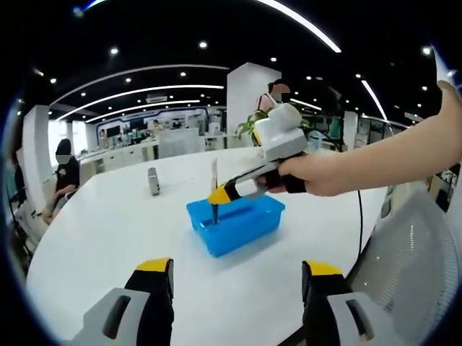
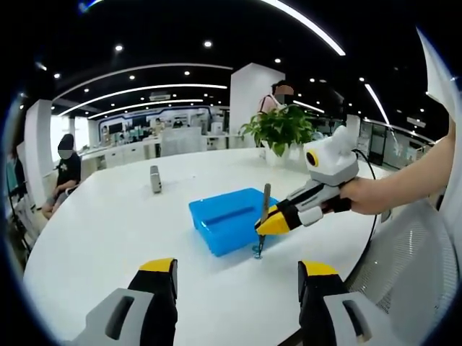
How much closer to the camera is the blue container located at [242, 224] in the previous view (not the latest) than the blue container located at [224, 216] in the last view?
102 millimeters
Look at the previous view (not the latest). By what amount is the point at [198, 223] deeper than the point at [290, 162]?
43 millimeters
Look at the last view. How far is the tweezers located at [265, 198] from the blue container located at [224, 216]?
156 millimeters
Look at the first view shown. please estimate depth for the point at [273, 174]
212 millimeters
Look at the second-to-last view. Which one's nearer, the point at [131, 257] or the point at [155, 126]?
the point at [131, 257]
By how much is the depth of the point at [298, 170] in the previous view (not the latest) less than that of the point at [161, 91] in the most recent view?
3558 millimeters
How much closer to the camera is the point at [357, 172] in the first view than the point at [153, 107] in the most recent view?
3791 millimeters
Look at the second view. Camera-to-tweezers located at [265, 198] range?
213 millimeters
